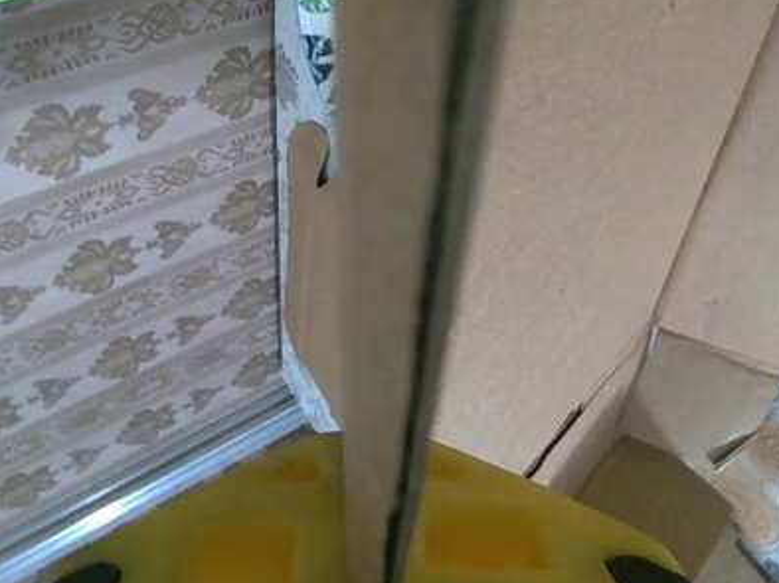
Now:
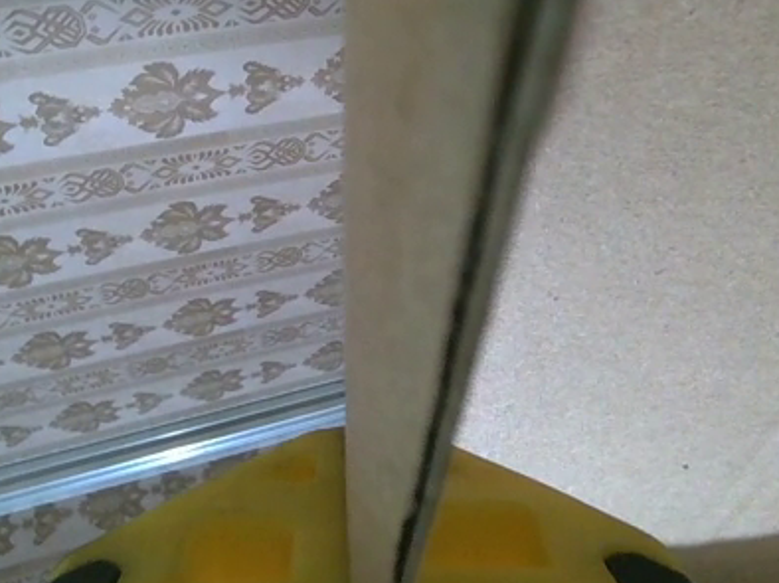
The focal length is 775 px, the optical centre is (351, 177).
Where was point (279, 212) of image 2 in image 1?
[184, 233]
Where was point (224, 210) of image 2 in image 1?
[131, 241]
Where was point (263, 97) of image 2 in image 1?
[152, 122]
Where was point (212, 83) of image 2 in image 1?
[101, 117]
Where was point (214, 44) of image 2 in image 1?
[98, 78]
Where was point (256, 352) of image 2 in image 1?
[183, 382]
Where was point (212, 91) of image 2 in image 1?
[102, 125]
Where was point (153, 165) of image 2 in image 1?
[55, 208]
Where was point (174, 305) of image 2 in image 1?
[97, 349]
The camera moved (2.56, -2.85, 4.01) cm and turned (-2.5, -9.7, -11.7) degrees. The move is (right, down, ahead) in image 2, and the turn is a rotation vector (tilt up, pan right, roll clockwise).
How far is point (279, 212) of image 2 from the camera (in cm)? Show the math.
In image 1: (184, 233)
Lens distortion: small
Corrected for the turn = (184, 233) rotated by (2.5, 9.7, 11.7) degrees = (313, 177)
Parallax in y = 177 − 212 = -35 px
Pixels from centre = 177 − 177 = 0 px
Depth = (focal length × move down − pixels from centre × move ahead) ÷ parallax = (775 × (-2.85) − 0 × 4.01) ÷ (-35) = (-2208.75 − 0) ÷ (-35) = -2208.75 ÷ (-35) = 63.1 cm
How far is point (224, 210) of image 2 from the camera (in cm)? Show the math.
In image 1: (131, 241)
Lens distortion: small
Corrected for the turn = (131, 241) rotated by (2.5, 9.7, 11.7) degrees = (262, 174)
Parallax in x = 262 − 224 = 38 px
Pixels from centre = 262 − 351 = -89 px
Depth = (focal length × move right − pixels from centre × move ahead) ÷ parallax = (775 × 2.56 − (-89) × 4.01) ÷ 38 = (1984 − (-356.89)) ÷ 38 = 2340.89 ÷ 38 = 61.6 cm
